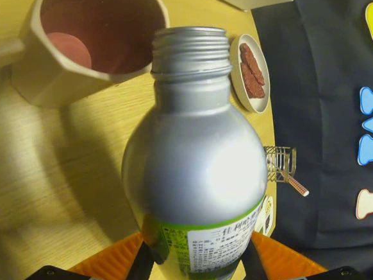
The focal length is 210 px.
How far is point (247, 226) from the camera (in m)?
0.091
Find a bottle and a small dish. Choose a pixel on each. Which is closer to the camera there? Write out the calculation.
Bottle: at (196, 168), depth ≈ 7.1 cm
Small dish: at (250, 75), depth ≈ 46.3 cm
Depths: 7.1 < 46.3
Answer: bottle
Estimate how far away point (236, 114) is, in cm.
8.4
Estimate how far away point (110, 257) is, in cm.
9.9
